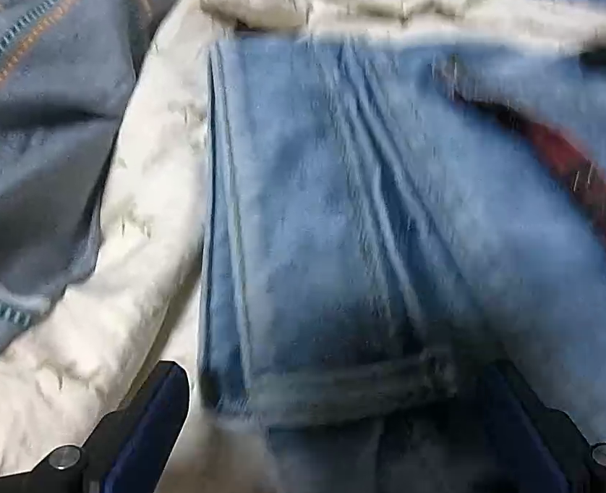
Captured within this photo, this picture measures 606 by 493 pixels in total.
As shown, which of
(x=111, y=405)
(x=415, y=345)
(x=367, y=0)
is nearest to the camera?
(x=415, y=345)

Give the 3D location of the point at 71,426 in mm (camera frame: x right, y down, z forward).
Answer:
(-71, 54, 113)

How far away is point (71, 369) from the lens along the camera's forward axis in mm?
126

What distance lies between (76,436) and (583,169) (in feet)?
0.579

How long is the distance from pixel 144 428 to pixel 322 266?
61 millimetres

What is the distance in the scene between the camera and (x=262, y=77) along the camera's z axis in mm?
148

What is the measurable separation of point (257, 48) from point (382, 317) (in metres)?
0.112

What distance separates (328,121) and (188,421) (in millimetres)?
109

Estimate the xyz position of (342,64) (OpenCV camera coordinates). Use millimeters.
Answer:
(14, -66, 152)

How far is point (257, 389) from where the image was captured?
0.105 m

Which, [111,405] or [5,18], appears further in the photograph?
[5,18]

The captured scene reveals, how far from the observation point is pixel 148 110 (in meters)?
0.203

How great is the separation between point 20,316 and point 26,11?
155mm

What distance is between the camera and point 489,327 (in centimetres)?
10.1

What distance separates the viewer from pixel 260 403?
10.3 centimetres

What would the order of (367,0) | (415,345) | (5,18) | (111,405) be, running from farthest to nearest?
(367,0)
(5,18)
(111,405)
(415,345)

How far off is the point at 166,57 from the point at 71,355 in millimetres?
162

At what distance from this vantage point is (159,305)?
5.80 inches

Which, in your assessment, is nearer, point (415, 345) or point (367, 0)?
point (415, 345)

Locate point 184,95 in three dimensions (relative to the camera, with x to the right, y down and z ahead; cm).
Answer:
(-6.1, -7.6, 21.0)

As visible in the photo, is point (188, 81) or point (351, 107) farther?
point (188, 81)

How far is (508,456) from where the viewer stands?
0.274ft

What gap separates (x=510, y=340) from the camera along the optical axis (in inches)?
3.88
